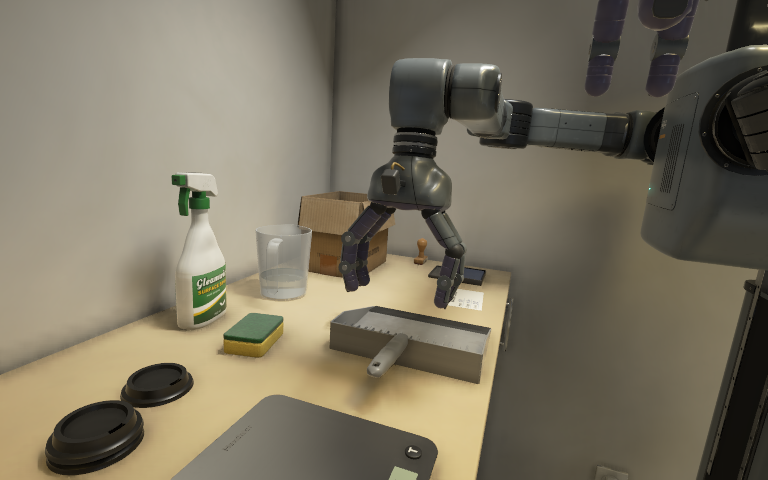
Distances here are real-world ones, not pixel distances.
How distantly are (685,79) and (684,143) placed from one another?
0.372 feet

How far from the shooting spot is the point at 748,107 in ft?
1.436

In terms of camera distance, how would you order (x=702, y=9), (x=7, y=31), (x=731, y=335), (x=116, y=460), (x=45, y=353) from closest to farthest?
(x=116, y=460) → (x=7, y=31) → (x=45, y=353) → (x=702, y=9) → (x=731, y=335)

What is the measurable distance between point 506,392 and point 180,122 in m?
1.170

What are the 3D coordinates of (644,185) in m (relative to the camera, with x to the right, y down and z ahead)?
(0.682, -0.143, 1.039)

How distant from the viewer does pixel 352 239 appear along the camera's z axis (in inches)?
21.37

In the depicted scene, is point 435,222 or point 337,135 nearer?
point 435,222

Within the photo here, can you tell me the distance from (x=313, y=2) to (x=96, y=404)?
1094 mm

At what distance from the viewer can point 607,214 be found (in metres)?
1.080

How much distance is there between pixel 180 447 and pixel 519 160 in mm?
1033

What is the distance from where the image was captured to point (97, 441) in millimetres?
388

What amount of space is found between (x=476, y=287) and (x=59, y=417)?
2.753 ft

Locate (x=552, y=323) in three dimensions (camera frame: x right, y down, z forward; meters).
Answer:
(0.501, 0.248, 1.180)

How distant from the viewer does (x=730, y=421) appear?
739 millimetres

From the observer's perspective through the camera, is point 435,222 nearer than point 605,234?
Yes

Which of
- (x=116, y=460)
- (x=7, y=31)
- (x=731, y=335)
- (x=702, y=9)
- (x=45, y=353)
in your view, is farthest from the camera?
(x=731, y=335)

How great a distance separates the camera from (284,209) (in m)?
1.114

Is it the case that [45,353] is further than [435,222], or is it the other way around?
[45,353]

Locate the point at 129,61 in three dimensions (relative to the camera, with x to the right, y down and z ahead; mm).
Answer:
(-413, -289, 644)

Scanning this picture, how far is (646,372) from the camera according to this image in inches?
43.93

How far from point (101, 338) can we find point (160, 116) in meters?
0.390

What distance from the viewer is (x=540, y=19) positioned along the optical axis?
105.4cm

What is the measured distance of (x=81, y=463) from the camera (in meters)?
0.379
